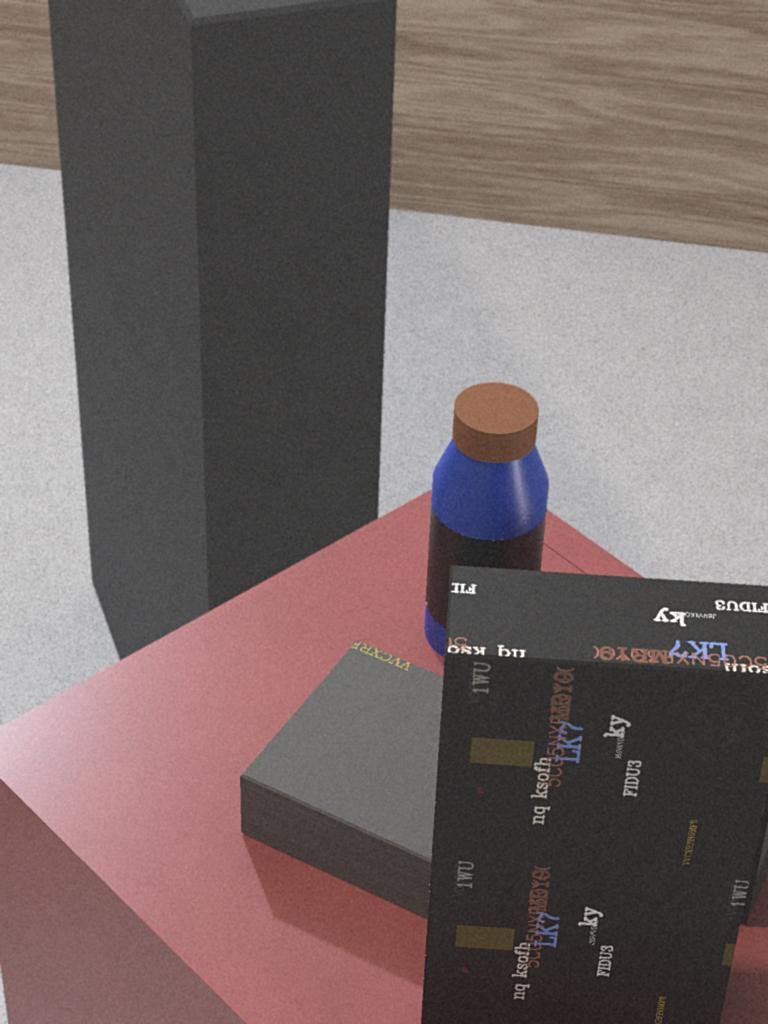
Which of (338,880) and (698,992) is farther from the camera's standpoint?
(338,880)

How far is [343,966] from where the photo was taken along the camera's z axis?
718mm

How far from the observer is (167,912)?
2.403 ft

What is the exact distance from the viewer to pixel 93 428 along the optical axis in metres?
2.437

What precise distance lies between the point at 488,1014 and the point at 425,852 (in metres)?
0.059

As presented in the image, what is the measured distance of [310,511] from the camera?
1942 mm

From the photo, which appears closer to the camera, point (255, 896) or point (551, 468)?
point (255, 896)

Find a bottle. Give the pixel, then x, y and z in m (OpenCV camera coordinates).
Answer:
(485,494), at (0.036, -0.006, 0.777)

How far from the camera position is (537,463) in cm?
78.4

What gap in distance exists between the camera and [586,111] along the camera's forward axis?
10.497 ft

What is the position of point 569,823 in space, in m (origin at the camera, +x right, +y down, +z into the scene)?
(0.053, 0.089, 0.627)

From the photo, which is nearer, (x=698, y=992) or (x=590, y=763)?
(x=590, y=763)

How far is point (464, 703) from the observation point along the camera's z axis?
1.964ft

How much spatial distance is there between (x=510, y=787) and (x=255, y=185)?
1147 mm

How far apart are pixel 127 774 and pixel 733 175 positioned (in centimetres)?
258.7

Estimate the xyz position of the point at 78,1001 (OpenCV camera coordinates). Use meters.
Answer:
(-0.113, 0.181, 0.813)

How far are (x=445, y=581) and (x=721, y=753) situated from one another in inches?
8.59

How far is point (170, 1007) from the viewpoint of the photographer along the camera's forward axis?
0.744m
